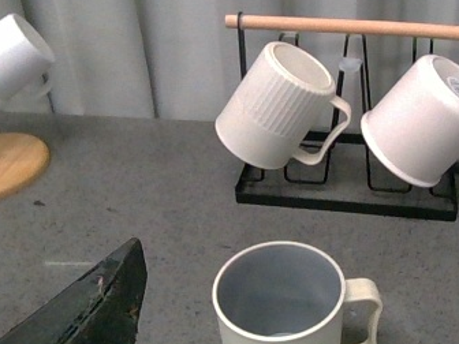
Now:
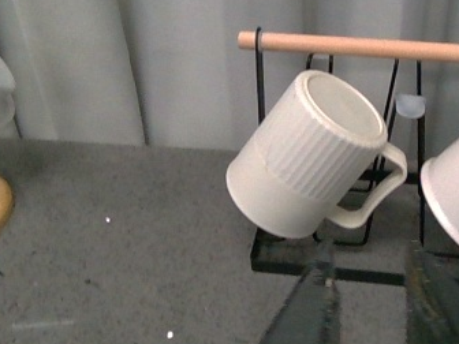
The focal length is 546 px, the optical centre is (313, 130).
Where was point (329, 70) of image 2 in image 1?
[295, 44]
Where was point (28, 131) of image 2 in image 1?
[60, 108]
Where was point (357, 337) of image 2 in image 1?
[313, 244]
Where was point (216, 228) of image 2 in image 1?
[210, 175]
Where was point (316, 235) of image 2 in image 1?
[286, 174]
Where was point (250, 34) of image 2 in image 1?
[234, 16]
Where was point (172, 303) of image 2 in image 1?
[174, 223]
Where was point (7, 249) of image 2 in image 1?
[46, 188]
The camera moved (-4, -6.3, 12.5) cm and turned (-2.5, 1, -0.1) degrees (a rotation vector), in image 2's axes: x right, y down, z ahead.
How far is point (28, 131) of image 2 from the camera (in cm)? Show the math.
In image 1: (60, 108)
Lens distortion: small
Without the rotation = (60, 108) rotated by (2.5, -1, 0.1) degrees = (48, 83)
Shift in y = 83 − 131 = -48 px
Pixels from centre = 83 − 130 = -47 px
Depth = (focal length × move down − pixels from centre × move ahead) ÷ shift = (546 × (-6.3) − (-47) × 12.5) ÷ (-48) = (-3439.8 − (-587.5)) ÷ (-48) = -2852.3 ÷ (-48) = 59.4 cm
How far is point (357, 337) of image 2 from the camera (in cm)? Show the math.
In image 1: (313, 244)
Lens distortion: small
Without the rotation = (313, 244) rotated by (2.5, -1, 0.1) degrees = (303, 219)
Shift in y = 219 − 337 = -118 px
Pixels from centre = 219 − 130 = 89 px
Depth = (focal length × move down − pixels from centre × move ahead) ÷ shift = (546 × (-6.3) − 89 × 12.5) ÷ (-118) = (-3439.8 − 1112.5) ÷ (-118) = -4552.3 ÷ (-118) = 38.6 cm
